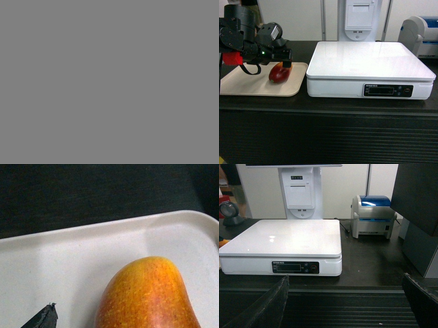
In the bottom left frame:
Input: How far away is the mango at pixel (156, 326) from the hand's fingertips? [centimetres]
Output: 1.0 cm
